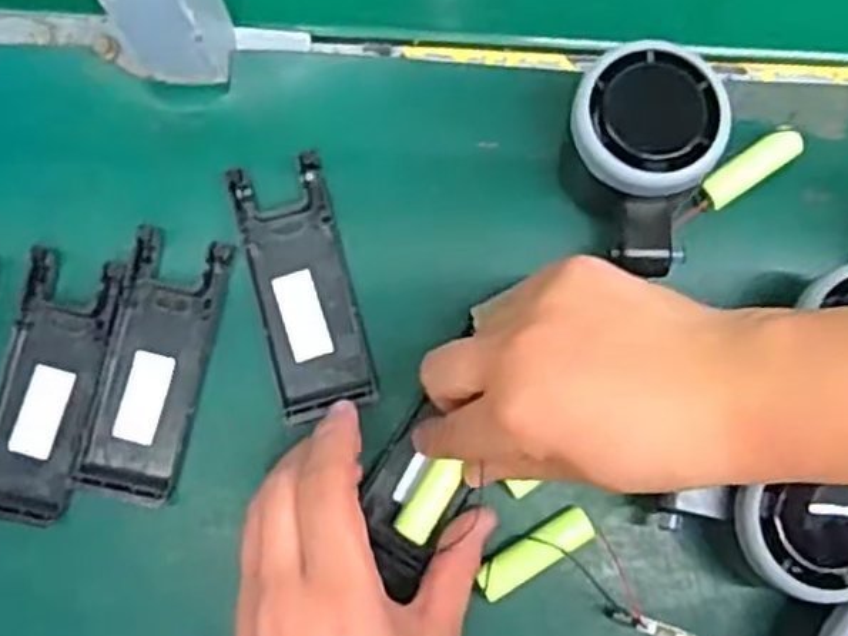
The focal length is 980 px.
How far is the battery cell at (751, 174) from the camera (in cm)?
40.2
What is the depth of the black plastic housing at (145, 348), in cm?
38.2
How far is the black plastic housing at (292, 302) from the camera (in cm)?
39.2
